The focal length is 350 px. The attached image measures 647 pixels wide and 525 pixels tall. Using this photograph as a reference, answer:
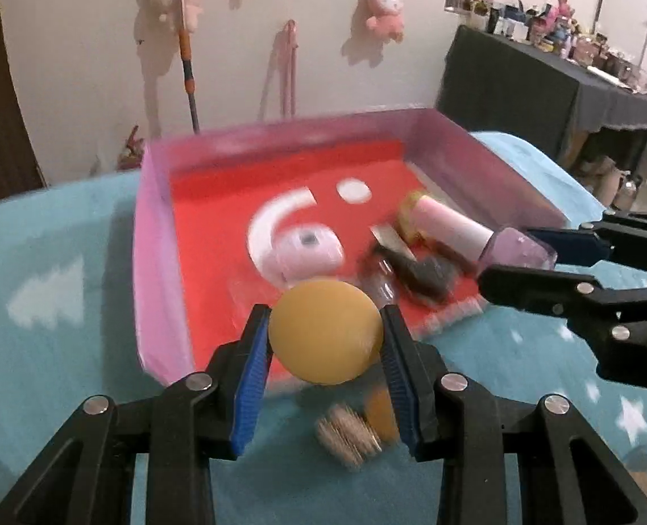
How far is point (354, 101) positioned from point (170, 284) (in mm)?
1340

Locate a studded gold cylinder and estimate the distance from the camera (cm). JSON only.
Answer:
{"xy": [347, 434], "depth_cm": 17.7}

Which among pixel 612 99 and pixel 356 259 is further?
pixel 612 99

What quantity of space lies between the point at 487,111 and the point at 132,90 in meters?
1.386

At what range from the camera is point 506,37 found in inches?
46.24

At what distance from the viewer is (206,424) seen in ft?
0.232

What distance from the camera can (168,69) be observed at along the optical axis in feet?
3.293

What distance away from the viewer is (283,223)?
315mm

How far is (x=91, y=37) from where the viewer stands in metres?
0.799

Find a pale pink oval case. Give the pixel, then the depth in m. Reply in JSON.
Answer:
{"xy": [306, 249], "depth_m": 0.262}

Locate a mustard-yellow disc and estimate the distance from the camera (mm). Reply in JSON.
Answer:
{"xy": [323, 332], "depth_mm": 107}

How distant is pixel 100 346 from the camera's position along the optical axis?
0.216 meters

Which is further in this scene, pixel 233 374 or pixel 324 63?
pixel 324 63

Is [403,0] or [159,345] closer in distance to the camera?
[159,345]

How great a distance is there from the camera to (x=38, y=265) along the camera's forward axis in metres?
0.257

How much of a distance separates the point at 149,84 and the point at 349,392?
1.240 m

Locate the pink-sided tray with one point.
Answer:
(153,261)

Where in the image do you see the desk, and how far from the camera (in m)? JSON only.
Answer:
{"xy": [42, 261], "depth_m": 0.260}

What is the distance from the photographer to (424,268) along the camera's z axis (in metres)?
0.261

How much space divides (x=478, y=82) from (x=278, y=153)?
129.6 cm

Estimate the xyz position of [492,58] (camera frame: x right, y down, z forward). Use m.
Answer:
(0.683, -0.797, 1.108)

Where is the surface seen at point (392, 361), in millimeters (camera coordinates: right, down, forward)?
(20, 29, 98)
